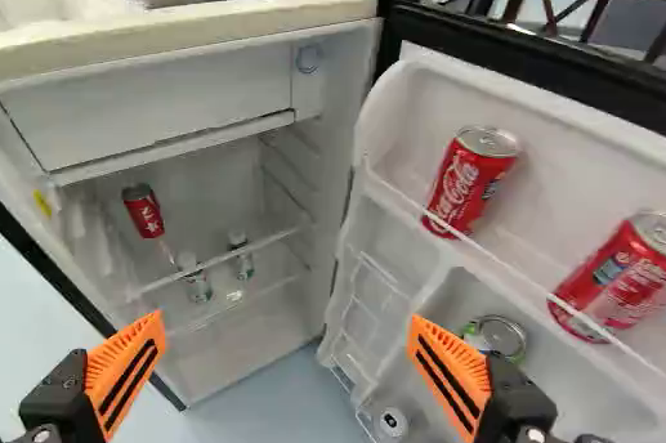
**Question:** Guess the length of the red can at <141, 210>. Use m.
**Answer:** 0.109m

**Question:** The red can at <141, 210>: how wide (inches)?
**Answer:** 2.3in

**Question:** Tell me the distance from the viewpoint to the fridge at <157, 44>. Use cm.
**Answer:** 25.7cm

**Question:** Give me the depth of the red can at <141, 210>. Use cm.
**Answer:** 58.1cm

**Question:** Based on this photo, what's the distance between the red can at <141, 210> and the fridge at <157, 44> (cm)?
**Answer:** 37.9cm

